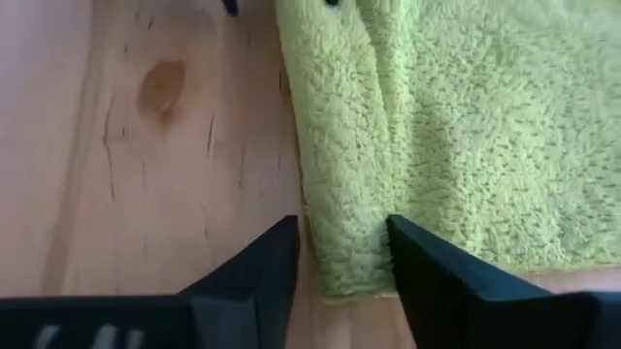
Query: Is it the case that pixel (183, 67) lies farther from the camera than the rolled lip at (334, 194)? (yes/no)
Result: yes
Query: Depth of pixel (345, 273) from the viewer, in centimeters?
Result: Its depth is about 9.6 cm.
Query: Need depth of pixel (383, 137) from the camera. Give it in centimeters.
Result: It's 11.1 cm away.
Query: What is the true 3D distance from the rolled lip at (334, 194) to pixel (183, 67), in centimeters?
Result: About 8.8 cm.
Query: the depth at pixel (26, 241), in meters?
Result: Depth: 0.107 m.
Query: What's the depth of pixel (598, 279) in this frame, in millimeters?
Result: Estimated at 110 mm.
